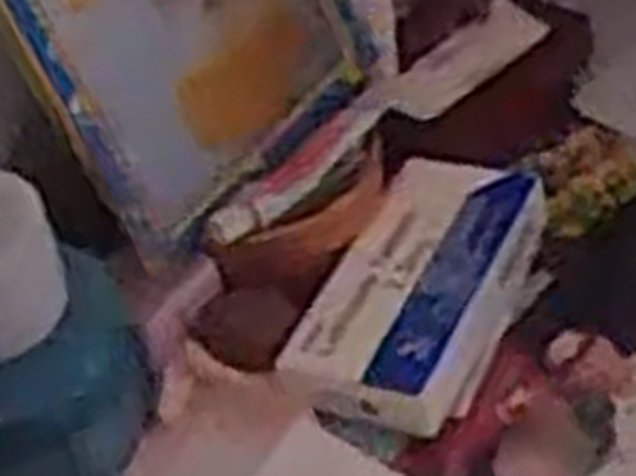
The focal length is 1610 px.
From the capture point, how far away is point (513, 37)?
71.0cm

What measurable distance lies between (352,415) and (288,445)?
2.5 cm

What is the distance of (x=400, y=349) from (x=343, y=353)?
0.021 m

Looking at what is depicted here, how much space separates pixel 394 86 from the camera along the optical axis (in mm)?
674

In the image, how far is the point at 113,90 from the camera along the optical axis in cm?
58.4

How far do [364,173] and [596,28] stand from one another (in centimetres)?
16.0

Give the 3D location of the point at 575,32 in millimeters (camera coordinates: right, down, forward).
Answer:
(117, -93, 725)

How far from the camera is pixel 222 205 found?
24.15 inches

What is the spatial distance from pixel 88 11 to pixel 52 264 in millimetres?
91

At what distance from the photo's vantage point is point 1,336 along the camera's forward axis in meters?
0.545

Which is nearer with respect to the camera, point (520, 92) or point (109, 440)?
point (109, 440)

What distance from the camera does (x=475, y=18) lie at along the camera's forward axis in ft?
2.335

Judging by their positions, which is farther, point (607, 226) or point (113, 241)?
point (607, 226)

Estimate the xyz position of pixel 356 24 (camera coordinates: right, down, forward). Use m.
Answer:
(0.016, -0.088, 0.665)

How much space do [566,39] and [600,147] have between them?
56 mm

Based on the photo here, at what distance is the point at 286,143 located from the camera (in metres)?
0.634

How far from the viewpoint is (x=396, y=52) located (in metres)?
0.680

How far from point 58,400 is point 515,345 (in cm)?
17.3

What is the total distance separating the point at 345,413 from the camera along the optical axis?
58.9cm

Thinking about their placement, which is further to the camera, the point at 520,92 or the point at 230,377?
the point at 520,92

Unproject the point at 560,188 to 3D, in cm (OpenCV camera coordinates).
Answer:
(10.3, -2.1, 68.1)
